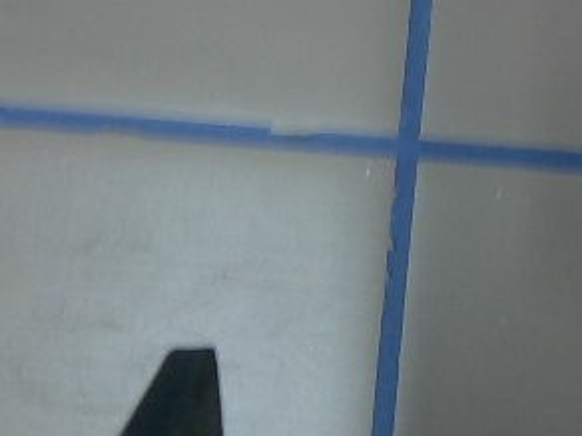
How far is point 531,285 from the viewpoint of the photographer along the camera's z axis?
0.420m

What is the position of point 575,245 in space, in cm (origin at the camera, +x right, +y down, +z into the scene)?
(12.9, 1.3, 41.6)

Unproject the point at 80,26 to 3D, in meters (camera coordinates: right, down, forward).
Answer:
(-0.097, -0.089, 0.446)

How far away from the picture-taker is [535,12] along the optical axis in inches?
16.26

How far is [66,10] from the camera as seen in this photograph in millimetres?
447

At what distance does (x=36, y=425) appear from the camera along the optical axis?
458 mm

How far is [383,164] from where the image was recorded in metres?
0.427

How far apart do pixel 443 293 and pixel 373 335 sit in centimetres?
3.7

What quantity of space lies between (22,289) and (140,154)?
0.082m

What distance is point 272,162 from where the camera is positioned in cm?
43.6

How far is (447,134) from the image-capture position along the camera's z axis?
1.385 ft

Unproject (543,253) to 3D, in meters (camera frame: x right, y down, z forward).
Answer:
(0.115, 0.017, 0.418)

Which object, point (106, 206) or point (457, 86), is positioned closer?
point (457, 86)

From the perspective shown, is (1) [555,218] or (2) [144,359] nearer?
(1) [555,218]

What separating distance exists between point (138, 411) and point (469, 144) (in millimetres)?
315

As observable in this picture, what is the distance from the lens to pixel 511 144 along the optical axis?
0.418m

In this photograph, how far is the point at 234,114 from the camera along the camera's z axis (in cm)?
43.7

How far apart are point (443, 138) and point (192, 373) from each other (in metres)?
0.303

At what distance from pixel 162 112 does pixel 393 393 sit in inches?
6.59

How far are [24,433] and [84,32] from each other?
18.6 centimetres
